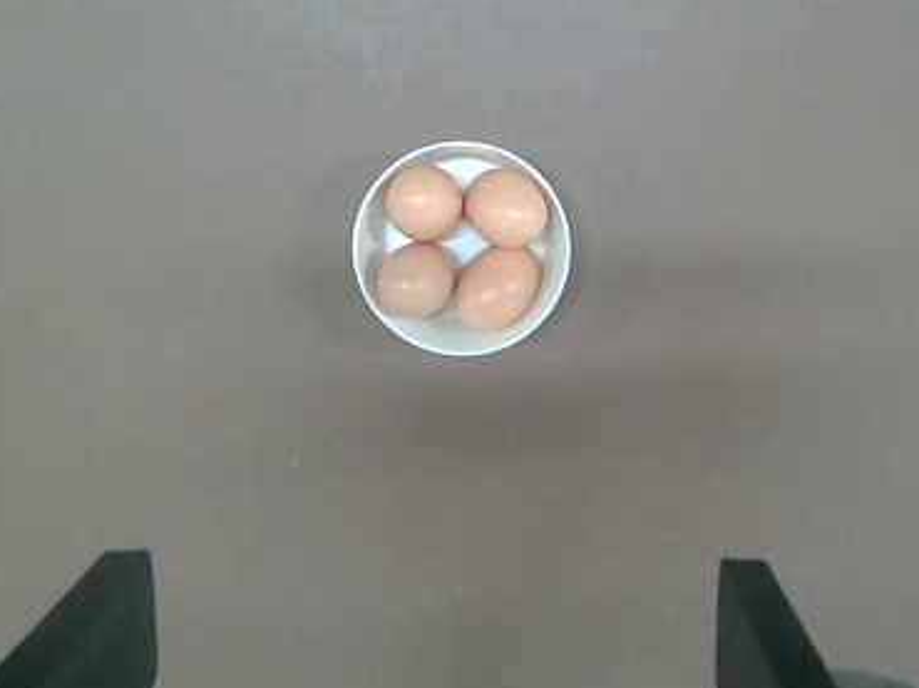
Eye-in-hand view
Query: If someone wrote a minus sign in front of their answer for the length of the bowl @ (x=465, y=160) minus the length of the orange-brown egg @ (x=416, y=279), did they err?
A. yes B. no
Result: A.
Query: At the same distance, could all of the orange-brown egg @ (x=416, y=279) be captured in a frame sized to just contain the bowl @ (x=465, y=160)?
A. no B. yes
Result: B.
